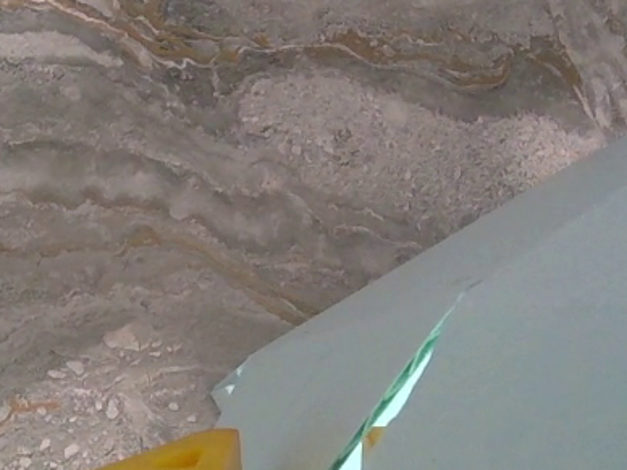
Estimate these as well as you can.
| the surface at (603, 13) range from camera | 31.8 cm. |
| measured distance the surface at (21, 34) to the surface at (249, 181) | 9.4 cm. |
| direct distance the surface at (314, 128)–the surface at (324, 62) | 3.0 cm. |
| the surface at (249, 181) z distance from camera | 22.6 cm. |
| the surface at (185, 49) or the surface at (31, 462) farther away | The surface at (185, 49). |
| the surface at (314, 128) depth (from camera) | 24.2 cm. |
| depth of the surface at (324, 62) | 25.2 cm. |
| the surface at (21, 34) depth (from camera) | 21.4 cm. |
